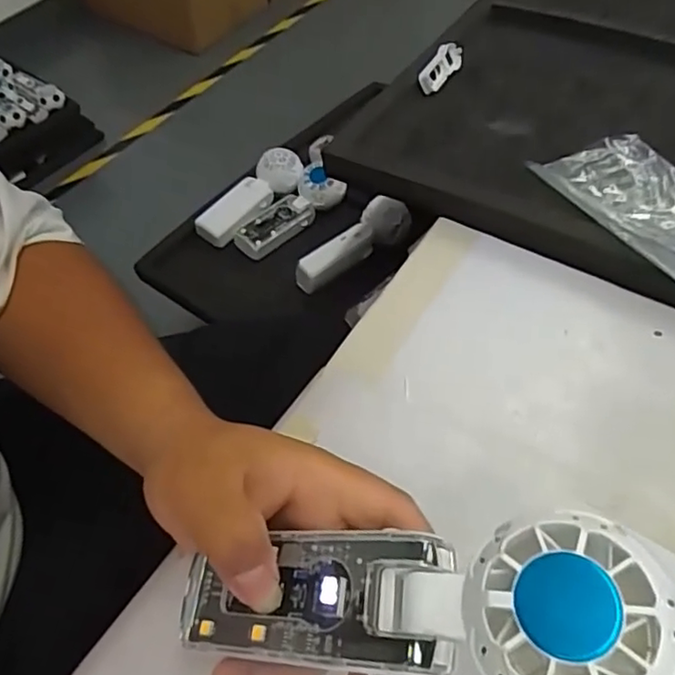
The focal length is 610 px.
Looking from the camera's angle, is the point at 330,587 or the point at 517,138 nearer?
the point at 330,587

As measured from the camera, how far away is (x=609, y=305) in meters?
0.385

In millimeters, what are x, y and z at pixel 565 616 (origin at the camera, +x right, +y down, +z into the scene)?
(63, 77, 175)

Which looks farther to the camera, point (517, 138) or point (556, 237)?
point (517, 138)

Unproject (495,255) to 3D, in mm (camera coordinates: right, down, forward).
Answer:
(106, -55, 412)

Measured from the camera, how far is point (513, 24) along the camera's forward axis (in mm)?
574

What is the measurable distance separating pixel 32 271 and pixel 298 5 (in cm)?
202.9

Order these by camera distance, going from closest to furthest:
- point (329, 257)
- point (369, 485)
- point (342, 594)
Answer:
1. point (342, 594)
2. point (369, 485)
3. point (329, 257)

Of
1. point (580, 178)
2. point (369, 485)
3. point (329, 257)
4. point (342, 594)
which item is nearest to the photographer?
point (342, 594)

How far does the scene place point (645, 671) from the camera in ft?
0.540

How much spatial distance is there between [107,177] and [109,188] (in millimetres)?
31

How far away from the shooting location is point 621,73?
19.97 inches

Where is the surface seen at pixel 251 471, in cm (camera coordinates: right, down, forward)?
(-3.4, 5.2, 23.9)

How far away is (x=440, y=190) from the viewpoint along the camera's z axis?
1.368ft

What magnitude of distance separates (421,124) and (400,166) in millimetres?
62

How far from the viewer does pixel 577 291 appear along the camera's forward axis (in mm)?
391

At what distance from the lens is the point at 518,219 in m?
0.401

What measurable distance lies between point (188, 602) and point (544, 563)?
0.460ft

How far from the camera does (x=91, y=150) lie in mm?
1593

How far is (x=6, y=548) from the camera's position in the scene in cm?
42.0

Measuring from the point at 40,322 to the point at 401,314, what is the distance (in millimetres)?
216

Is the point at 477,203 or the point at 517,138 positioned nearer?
the point at 477,203
